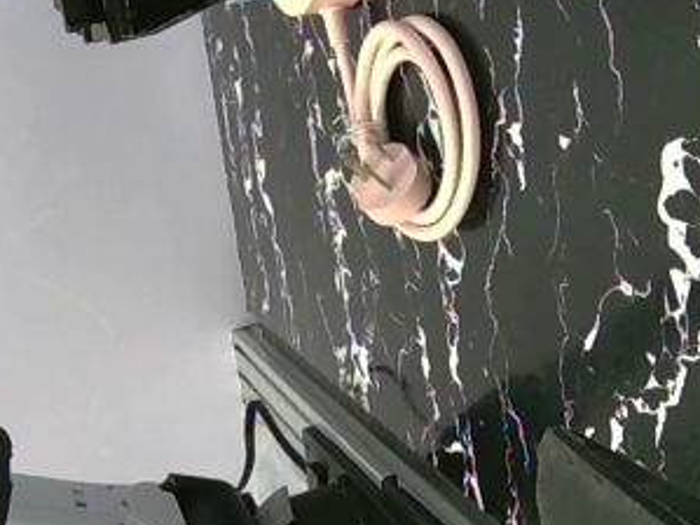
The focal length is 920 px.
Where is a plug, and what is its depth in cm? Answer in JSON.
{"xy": [385, 176], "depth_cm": 42.4}
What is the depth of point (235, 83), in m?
0.70
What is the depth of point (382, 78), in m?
0.44
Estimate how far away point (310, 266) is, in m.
0.64
